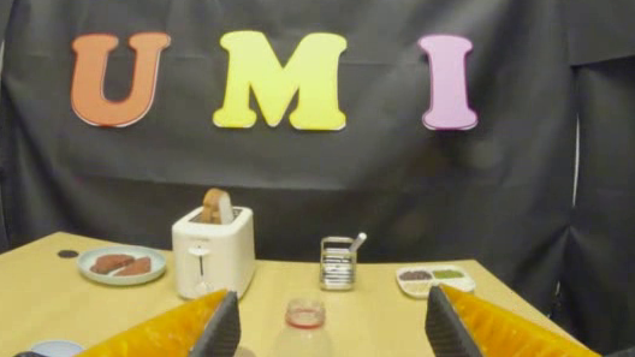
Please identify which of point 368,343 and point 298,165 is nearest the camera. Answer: Point 368,343.
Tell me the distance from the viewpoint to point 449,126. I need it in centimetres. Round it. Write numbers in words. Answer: Ninety-nine centimetres.
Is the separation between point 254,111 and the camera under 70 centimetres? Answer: No.
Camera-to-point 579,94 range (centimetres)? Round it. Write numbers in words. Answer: Ninety-six centimetres.
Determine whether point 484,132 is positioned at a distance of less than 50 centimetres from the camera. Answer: No.
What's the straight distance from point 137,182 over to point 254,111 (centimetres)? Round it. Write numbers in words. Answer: Forty centimetres.
